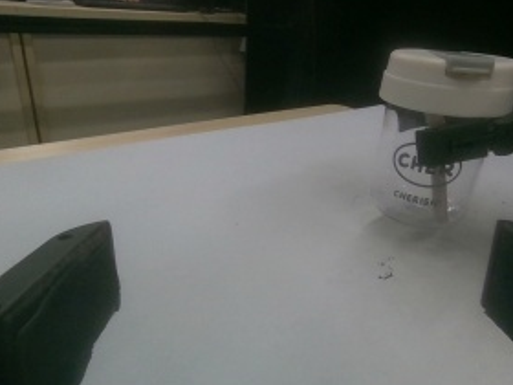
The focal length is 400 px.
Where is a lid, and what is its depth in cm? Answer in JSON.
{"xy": [449, 79], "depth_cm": 22.9}
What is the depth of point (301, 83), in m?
1.50
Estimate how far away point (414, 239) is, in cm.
31.1
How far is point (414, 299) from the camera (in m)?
0.25
